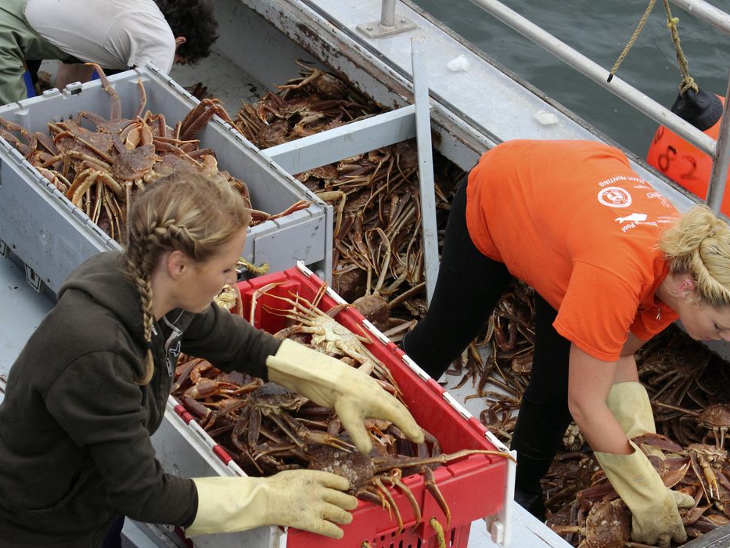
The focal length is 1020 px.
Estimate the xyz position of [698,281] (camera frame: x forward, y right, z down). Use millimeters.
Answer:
(2483, 809, 18)

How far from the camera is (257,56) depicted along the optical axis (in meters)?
5.24

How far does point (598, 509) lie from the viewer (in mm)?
3053

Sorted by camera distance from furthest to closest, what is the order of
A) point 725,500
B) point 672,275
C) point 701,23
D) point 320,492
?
point 701,23 → point 725,500 → point 672,275 → point 320,492

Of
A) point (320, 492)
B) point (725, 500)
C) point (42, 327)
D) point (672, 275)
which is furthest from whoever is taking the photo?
point (725, 500)

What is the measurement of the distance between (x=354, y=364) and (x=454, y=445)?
34 cm

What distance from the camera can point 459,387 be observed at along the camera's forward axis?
13.2ft

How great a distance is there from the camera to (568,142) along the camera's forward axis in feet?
9.72

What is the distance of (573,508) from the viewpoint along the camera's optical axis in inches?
129

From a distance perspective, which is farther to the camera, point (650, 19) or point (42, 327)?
point (650, 19)

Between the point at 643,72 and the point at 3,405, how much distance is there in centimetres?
593

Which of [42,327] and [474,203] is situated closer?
[42,327]

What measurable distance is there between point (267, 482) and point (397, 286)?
221 cm

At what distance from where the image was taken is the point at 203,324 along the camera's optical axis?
209cm

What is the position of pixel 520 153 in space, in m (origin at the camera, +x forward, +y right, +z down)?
(2.91, 0.45, -0.35)

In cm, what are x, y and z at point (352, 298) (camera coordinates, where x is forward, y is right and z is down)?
(420, -5, 10)

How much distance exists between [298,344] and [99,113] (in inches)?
69.4

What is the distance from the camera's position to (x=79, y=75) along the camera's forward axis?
4.08 meters

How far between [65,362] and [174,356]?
33 cm

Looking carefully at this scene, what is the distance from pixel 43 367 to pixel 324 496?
65 cm

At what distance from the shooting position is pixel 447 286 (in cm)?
319

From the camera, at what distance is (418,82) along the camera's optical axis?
13.0ft

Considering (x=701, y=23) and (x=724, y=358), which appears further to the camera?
(x=701, y=23)
